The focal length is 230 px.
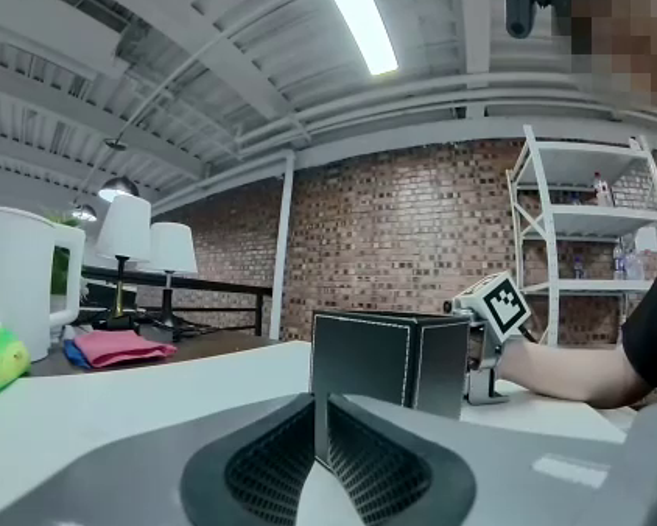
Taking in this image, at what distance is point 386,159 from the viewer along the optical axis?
202.9cm

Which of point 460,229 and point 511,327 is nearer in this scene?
point 511,327

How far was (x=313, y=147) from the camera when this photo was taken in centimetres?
240.1

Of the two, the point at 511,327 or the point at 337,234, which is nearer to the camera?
the point at 511,327

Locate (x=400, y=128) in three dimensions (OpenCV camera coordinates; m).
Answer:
(0.668, -1.244, 1.978)

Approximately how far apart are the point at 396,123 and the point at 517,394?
2.341 meters

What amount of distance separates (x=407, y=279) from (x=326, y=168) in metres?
1.385

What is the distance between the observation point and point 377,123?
212.7 cm

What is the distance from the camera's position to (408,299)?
1.710 meters

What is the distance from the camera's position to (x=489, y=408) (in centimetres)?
23.8

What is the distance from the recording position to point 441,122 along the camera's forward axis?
1796 millimetres

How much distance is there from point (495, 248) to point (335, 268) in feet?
4.208

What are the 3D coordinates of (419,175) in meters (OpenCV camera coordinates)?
(0.759, -0.739, 1.851)

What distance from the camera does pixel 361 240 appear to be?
78.39 inches

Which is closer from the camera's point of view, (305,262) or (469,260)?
(469,260)

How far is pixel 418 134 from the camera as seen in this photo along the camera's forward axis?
1898 mm

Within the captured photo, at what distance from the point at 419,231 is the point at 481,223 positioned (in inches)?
18.46
